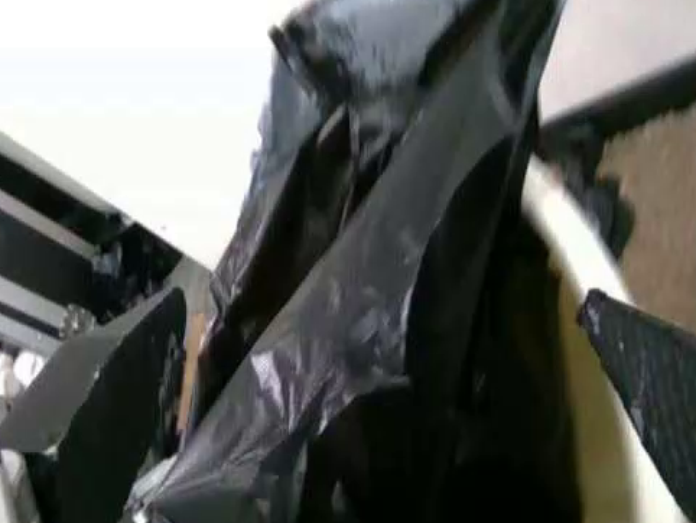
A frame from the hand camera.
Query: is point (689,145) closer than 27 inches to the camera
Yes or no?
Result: Yes.
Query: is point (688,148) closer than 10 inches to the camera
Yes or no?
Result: No.
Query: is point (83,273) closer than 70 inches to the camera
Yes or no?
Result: Yes.
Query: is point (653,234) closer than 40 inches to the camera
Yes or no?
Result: Yes.
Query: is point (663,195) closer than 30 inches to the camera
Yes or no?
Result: Yes.
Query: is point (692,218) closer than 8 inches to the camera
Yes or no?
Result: No.
